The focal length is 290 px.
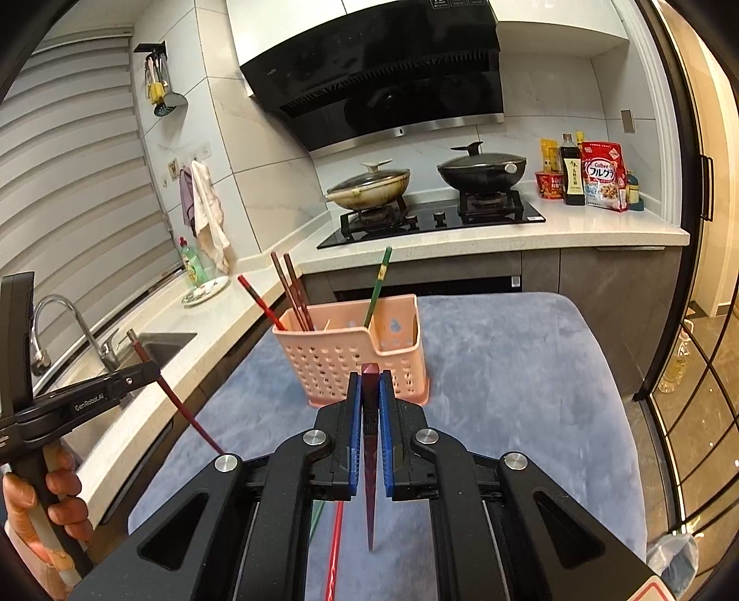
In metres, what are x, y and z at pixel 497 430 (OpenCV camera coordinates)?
(0.158, 0.149, 0.312)

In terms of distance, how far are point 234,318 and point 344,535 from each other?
55.9 cm

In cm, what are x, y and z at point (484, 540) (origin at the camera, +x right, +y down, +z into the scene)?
(2.2, 4.5, 4.0)

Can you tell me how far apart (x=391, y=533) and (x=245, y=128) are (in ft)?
3.863

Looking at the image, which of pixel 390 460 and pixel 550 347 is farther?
pixel 550 347

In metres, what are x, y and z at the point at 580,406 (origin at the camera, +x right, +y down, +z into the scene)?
(0.278, 0.127, 0.291)

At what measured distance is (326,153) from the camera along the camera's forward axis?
1181 mm

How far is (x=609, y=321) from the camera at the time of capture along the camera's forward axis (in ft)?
2.294

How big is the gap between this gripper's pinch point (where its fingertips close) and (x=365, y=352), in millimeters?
210

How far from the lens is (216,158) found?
76.6cm

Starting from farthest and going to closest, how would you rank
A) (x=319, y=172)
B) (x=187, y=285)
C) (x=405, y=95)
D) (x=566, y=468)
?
(x=319, y=172)
(x=187, y=285)
(x=405, y=95)
(x=566, y=468)

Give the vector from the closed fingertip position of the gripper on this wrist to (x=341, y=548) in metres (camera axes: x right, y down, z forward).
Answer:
(-0.033, 0.219, 0.098)

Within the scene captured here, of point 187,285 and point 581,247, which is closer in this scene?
point 581,247

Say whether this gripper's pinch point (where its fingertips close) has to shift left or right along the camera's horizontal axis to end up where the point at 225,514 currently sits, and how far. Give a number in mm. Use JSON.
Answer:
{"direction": "left", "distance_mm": 34}

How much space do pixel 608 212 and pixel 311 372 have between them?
1035 millimetres

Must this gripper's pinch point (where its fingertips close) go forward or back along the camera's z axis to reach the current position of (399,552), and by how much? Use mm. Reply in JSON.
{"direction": "forward", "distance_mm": 84}

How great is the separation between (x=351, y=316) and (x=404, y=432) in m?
0.314

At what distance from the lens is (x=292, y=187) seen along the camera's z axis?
3.636 ft

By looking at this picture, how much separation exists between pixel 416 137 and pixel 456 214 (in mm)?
470

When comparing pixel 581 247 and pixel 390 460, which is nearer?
pixel 390 460

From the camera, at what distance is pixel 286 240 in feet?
3.454

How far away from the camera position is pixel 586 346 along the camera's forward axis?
368 millimetres

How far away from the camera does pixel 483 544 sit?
0.039 meters

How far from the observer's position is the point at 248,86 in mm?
771

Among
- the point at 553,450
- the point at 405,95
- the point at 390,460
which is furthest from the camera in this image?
the point at 405,95

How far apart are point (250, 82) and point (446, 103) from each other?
769mm

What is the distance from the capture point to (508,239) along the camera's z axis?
26.58 inches
